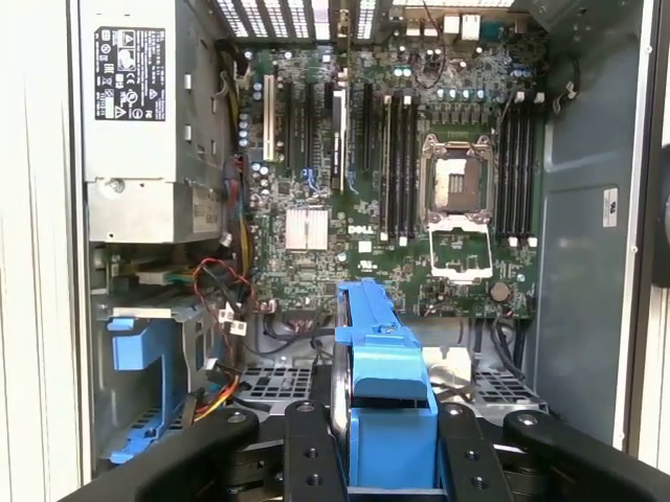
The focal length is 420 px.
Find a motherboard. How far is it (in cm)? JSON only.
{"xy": [394, 169], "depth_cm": 43.7}
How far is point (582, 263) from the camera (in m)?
0.368
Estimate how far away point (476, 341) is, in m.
0.474
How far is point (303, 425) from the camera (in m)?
0.102
